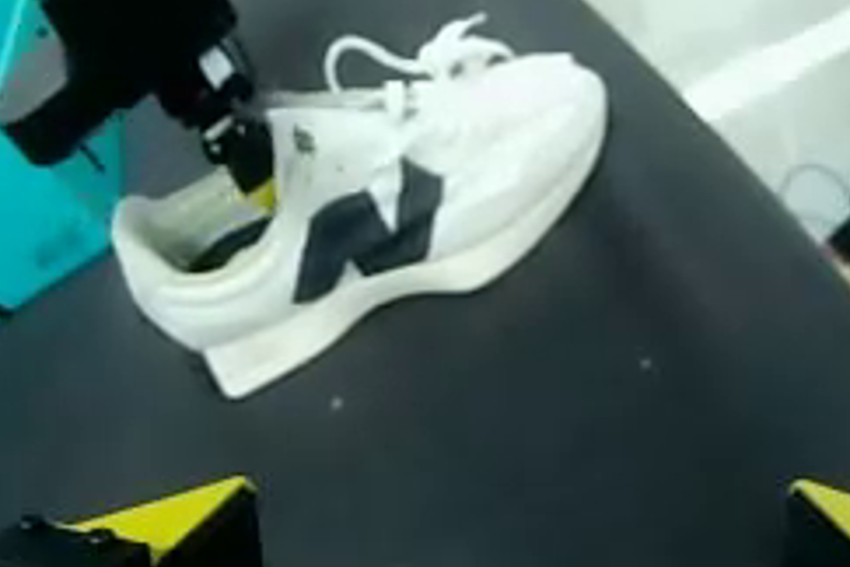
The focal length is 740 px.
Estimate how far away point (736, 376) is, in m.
0.346
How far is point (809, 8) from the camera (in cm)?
163.2
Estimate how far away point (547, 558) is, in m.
0.312
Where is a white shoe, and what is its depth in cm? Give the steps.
Position in the image: (421, 183)
Edge pixels: (298, 96), (444, 293)
Apparent span = √((444 − 298)² + (293 − 96)²) = 245 px
Real span ≈ 13.2 cm
Depth = focal length × real span / apparent span = 740 × 13.2 / 245 = 39.9 cm
